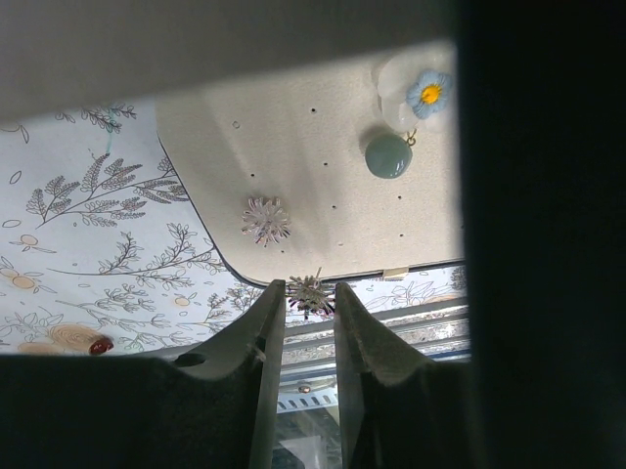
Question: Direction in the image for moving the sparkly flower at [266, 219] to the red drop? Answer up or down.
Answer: down

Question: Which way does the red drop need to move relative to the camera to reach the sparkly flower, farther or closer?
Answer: closer

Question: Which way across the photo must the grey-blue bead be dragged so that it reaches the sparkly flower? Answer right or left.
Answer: left

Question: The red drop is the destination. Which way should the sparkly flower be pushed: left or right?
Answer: left

